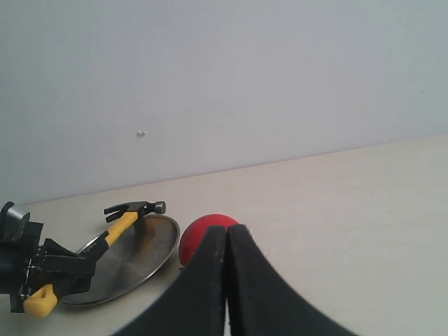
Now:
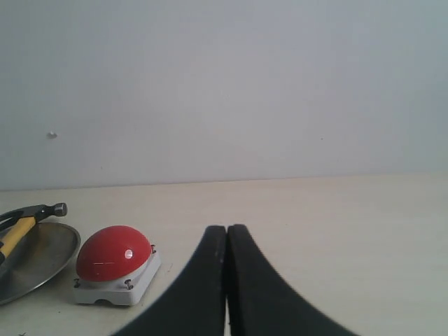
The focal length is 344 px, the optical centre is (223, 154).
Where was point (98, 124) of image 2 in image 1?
[179, 117]
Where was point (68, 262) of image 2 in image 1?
[171, 253]
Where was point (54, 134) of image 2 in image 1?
[143, 133]
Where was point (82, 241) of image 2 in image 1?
[181, 230]
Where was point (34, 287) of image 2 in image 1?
[146, 278]
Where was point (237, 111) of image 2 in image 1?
[317, 79]
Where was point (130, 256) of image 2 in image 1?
hidden
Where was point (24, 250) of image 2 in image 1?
[133, 243]
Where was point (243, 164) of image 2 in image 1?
[331, 134]
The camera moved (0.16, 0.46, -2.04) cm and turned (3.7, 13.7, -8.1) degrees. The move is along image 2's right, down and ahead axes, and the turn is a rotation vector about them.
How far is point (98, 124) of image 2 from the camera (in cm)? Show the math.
Match in image 1: (179, 117)
Lens distortion: small
Corrected for the turn = (179, 117) rotated by (-3.7, -13.7, 8.1) degrees = (96, 126)
Disparity in x = 96 − 98 = -2 px, too small to triangulate
Estimated depth ≈ 67.8 cm
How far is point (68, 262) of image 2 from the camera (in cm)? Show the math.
Match in image 1: (171, 253)
Lens distortion: small
Corrected for the turn = (171, 253) rotated by (-3.7, -13.7, 8.1) degrees = (63, 271)
Disparity in y = 271 − 262 = 9 px, too small to triangulate
Estimated depth ≈ 47.8 cm
